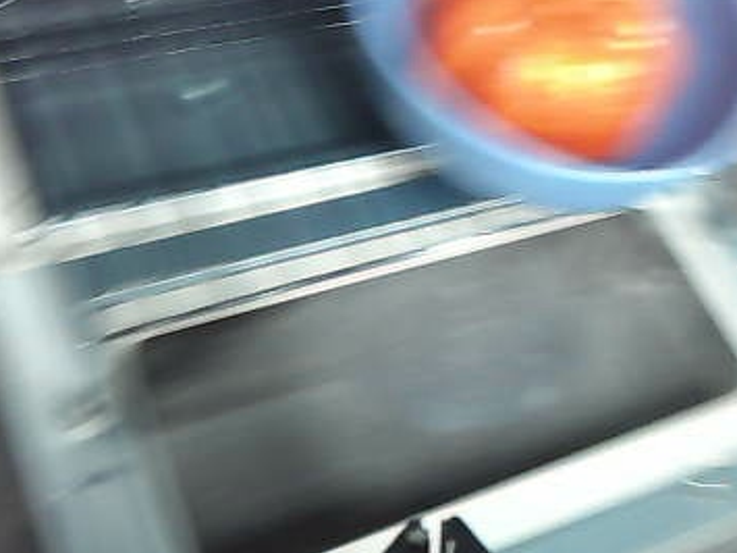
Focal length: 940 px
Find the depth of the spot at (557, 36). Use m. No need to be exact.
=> 0.30 m
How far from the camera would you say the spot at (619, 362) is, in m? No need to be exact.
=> 0.39 m
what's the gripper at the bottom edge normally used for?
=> It's used for grasping and holding objects.
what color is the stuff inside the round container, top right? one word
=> Orange
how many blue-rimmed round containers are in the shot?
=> There is one.
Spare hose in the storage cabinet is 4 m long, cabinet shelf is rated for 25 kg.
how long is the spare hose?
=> 4 m long
